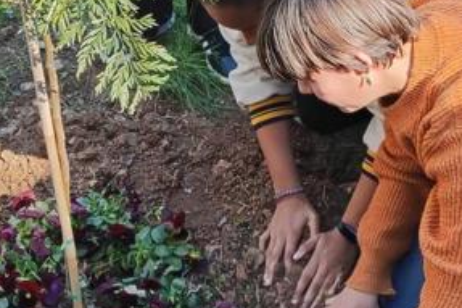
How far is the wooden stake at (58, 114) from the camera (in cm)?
193.8
